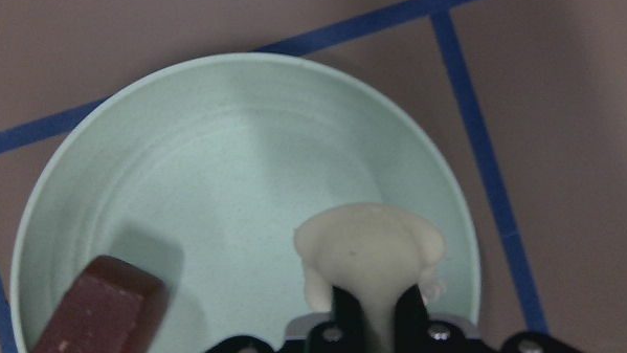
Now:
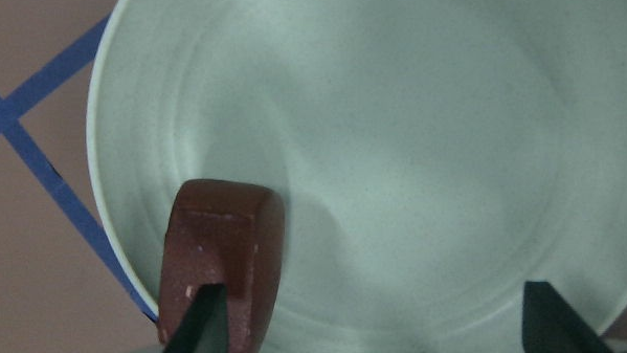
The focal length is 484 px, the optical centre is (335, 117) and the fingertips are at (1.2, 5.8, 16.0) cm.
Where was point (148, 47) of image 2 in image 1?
[105, 144]
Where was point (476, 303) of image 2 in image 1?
out of view
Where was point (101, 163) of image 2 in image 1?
[29, 229]
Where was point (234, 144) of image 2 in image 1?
[145, 238]
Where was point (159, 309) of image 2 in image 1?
out of view
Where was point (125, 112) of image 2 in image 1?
[66, 190]
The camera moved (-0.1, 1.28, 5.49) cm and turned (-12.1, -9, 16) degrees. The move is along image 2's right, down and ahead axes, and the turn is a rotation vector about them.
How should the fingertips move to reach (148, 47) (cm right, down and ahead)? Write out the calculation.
Match in image 1: (105, 144)
Lens distortion: small
Corrected for the turn = (105, 144) rotated by (12.1, 9, -16) degrees = (193, 93)
Parallax in y = 93 - 47 = 46 px
Pixels from centre = 93 - 117 = -24 px
Depth = (focal length * move down - pixels from centre * move ahead) / parallax = (484 * 1.28 - (-24) * 5.49) / 46 = (619.52 - (-131.76)) / 46 = 751.28 / 46 = 16.3 cm
Right of the camera = (x - centre x) * depth / focal length = (148 - 335) * 16.3 / 484 = -6.3 cm
Down from the camera = (y - centre y) * depth / focal length = (47 - 117) * 16.3 / 484 = -2.4 cm
Offset = (right, down, depth) - fingertips = (-6.3, -2.4, 16.3) - (1.2, 5.8, 16.0) = (-7.5, -8.2, 0.3) cm
Is that point where the fingertips would close? no
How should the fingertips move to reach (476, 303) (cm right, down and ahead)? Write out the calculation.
Match in image 1: out of view, so can't triangulate
Depth ≈ 18.1 cm
Right of the camera = (x - centre x) * depth / focal length = (476 - 335) * 18.1 / 484 = 5.3 cm
Down from the camera = (y - centre y) * depth / focal length = (303 - 117) * 18.1 / 484 = 7.0 cm
Offset = (right, down, depth) - fingertips = (5.3, 7.0, 18.1) - (1.2, 5.8, 16.0) = (4.1, 1.2, 2.1) cm
Is that point where the fingertips would close? no
